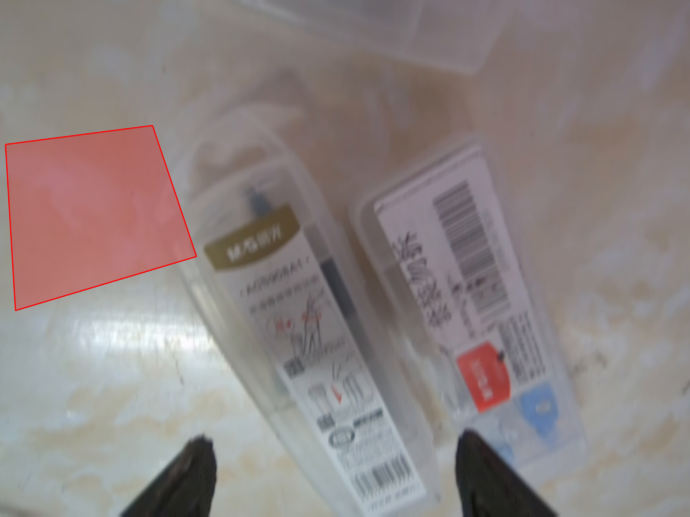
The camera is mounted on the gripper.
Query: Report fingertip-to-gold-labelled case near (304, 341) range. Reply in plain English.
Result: About 3.3 cm from the gold-labelled case near (304, 341).
